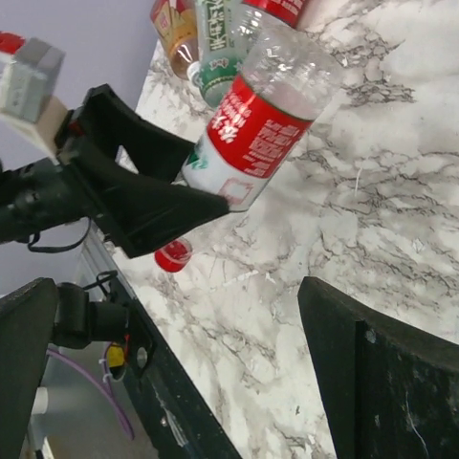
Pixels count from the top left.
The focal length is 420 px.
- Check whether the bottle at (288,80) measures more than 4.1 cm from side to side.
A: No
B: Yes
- B: Yes
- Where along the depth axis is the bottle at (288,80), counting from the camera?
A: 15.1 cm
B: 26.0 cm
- B: 26.0 cm
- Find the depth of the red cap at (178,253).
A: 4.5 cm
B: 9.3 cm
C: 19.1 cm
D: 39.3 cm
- D: 39.3 cm
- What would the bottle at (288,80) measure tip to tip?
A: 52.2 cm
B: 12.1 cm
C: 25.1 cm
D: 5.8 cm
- B: 12.1 cm
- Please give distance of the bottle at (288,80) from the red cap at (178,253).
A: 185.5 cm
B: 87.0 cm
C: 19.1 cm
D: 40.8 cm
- C: 19.1 cm
